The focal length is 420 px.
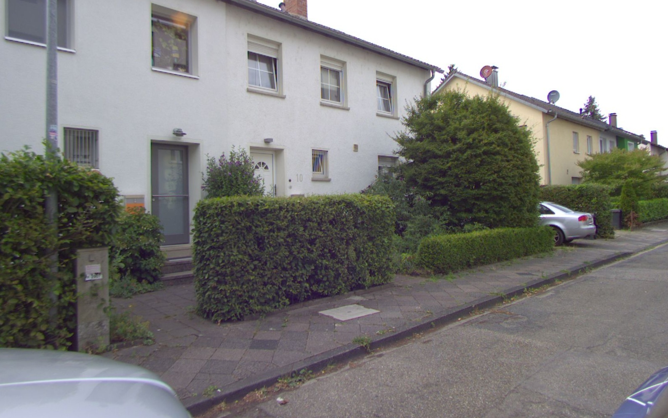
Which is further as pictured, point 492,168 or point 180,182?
point 492,168

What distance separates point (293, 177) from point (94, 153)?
15.6ft

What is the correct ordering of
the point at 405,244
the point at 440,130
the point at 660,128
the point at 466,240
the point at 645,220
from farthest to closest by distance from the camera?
the point at 660,128 > the point at 645,220 > the point at 440,130 > the point at 405,244 > the point at 466,240

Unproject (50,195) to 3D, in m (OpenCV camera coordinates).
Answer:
(-2.74, -0.13, 3.86)

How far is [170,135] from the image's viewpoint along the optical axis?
27.7 feet

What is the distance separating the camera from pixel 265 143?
10.3m

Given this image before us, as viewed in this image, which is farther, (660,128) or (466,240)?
(660,128)

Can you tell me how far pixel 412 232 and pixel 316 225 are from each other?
11.9ft

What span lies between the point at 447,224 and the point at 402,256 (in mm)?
2236

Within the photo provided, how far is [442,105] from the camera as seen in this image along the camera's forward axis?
432 inches

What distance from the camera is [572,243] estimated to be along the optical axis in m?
13.1

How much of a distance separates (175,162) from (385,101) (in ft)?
26.0

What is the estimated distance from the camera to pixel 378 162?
43.6ft

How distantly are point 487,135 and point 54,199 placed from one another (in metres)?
9.30

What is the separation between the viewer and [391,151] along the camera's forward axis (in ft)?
44.9

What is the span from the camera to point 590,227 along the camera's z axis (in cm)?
1342

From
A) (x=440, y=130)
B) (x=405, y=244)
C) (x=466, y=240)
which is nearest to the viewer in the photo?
(x=466, y=240)

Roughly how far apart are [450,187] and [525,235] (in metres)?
2.21

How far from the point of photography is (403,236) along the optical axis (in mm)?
9965

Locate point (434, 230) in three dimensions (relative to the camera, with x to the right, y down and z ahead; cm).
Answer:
(232, 48, 996)

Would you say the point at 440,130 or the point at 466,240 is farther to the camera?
the point at 440,130

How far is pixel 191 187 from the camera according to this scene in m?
9.10

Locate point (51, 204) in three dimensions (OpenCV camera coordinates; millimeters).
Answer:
(-2717, -40, 3840)
